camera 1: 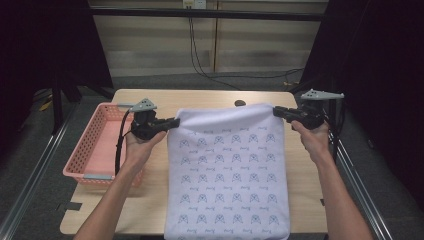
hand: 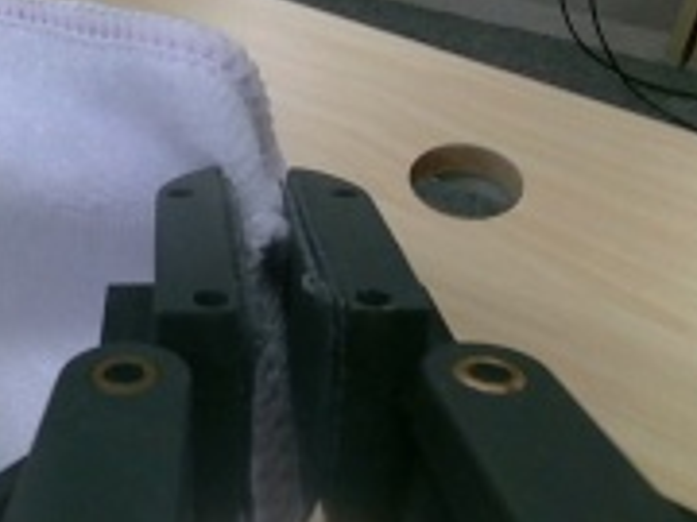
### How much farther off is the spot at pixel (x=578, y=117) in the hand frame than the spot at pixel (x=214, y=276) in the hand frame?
about 0.342 metres

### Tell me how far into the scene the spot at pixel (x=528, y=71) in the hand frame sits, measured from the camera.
about 1.476 metres

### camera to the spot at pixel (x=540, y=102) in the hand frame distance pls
about 0.434 metres

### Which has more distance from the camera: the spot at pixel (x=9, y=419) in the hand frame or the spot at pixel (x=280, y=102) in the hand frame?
the spot at pixel (x=280, y=102) in the hand frame

